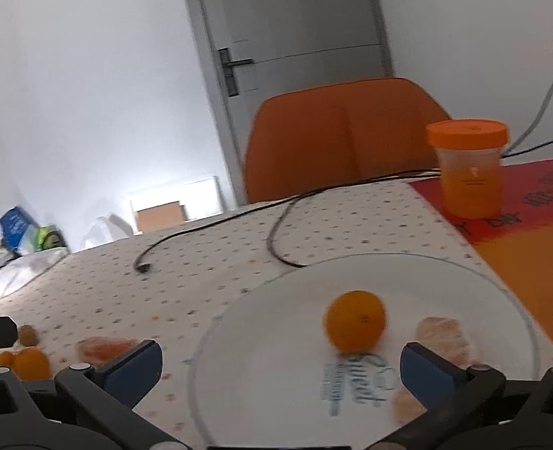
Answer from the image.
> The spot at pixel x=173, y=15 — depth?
around 153.0 cm
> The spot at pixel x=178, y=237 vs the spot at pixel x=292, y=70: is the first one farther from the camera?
no
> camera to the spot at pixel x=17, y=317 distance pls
around 42.5 cm
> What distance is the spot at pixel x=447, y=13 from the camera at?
around 102.9 cm
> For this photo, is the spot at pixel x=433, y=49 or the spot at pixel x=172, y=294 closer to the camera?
the spot at pixel x=172, y=294
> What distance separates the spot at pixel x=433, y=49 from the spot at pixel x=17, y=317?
around 147.7 cm
